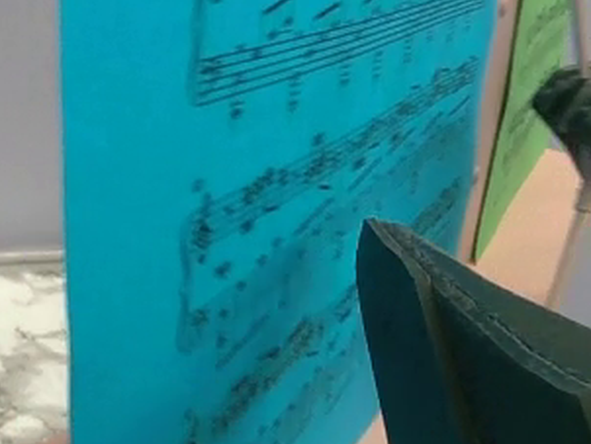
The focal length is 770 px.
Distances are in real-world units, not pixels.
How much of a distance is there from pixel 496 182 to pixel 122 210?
0.262 m

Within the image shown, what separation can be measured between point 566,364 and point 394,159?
11.9 cm

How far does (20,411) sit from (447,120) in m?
0.599

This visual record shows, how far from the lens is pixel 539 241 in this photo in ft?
1.271

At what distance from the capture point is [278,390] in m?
0.162

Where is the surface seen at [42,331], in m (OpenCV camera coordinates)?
(-0.268, 0.116, 0.797)

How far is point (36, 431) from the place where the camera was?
2.318ft

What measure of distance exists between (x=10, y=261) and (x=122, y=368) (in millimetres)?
798

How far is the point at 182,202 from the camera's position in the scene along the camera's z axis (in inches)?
4.50

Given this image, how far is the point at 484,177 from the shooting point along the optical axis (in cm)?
31.2

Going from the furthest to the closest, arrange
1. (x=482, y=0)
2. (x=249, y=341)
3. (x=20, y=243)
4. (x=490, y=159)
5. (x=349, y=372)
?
(x=20, y=243)
(x=490, y=159)
(x=482, y=0)
(x=349, y=372)
(x=249, y=341)

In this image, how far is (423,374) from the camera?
11.4cm

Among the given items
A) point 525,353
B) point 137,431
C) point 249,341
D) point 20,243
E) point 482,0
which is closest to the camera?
point 525,353

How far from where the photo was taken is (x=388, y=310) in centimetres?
13.2

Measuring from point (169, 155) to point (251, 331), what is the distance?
47 mm

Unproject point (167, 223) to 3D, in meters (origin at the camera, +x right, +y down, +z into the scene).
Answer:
(-0.019, 0.000, 0.112)

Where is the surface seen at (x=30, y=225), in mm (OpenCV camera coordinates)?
(-304, 5, 854)

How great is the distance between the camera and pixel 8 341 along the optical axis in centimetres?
76.2

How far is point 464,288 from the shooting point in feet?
0.358

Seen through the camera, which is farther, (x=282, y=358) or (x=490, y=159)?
(x=490, y=159)

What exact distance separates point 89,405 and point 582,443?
0.063 meters

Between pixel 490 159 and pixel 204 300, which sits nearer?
pixel 204 300

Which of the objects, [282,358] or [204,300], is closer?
[204,300]
